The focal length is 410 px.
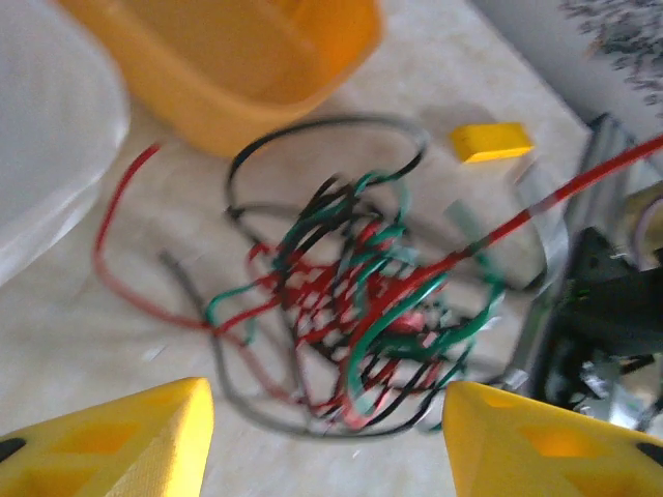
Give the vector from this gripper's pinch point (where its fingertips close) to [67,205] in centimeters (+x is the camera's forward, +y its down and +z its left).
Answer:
(5.9, -5.2, 9.8)

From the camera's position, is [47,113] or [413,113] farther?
[413,113]

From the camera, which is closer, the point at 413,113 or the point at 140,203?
the point at 140,203

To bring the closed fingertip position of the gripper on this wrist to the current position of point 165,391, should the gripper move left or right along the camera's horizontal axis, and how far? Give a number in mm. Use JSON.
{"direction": "left", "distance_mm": 33}

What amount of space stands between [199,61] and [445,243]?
21.6cm

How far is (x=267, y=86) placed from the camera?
0.281 metres

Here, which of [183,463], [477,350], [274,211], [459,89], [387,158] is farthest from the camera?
[459,89]

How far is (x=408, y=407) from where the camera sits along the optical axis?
0.824 feet

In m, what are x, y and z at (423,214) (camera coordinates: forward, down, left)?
(0.312, -0.028, -0.075)

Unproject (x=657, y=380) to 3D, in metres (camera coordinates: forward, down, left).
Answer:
(0.364, 0.116, -0.301)

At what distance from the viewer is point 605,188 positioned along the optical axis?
0.447 meters

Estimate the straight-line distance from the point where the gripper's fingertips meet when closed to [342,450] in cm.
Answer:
15.1

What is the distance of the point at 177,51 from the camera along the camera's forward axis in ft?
0.850

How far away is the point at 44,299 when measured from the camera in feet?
0.612

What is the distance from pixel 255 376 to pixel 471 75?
0.361 meters

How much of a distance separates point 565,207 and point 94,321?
16.22 inches

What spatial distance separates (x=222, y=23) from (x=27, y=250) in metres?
0.206

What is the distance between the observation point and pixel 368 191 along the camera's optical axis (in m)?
0.295

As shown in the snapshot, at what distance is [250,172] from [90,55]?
10.8 centimetres

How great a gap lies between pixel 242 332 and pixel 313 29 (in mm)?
226

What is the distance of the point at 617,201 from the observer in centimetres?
44.9

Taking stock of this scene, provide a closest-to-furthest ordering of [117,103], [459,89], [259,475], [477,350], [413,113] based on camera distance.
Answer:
[117,103] → [259,475] → [477,350] → [413,113] → [459,89]

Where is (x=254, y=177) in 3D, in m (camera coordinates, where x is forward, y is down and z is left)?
(0.257, -0.047, 0.044)

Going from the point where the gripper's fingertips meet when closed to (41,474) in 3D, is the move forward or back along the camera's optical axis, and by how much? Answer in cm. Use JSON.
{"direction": "back", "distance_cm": 3.5}

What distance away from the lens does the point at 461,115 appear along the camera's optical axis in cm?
37.7

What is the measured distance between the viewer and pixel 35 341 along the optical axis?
180 mm

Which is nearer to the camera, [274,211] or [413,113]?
[274,211]
